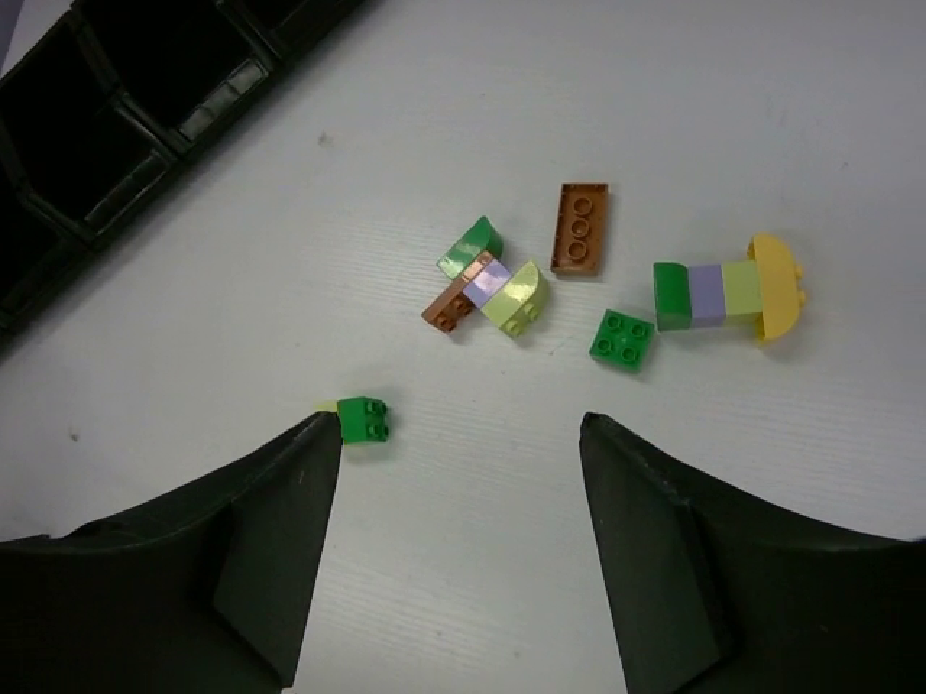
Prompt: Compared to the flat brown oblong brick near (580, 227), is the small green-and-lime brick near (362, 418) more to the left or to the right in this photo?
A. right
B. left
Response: B

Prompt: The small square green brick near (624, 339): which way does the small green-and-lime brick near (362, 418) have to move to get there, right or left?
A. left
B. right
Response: B

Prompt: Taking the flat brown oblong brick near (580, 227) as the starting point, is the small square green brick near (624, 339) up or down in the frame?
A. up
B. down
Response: B

